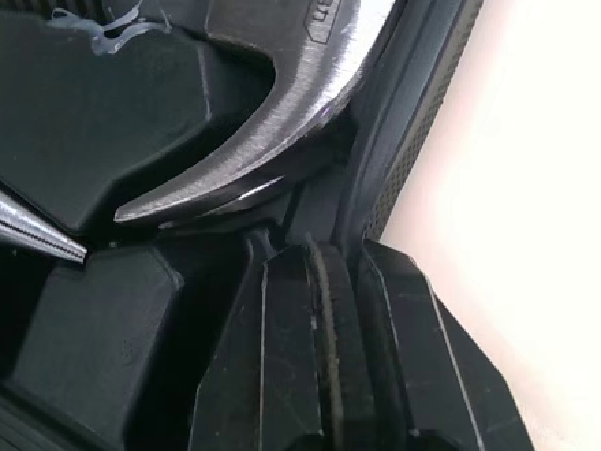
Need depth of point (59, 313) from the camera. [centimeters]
approximately 10.6cm
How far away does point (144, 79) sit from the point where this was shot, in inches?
approximately 4.2in
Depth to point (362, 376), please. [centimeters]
approximately 6.2cm
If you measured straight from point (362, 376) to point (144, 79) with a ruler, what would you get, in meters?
approximately 0.075m
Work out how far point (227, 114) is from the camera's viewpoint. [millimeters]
approximately 101mm
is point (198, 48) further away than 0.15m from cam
no
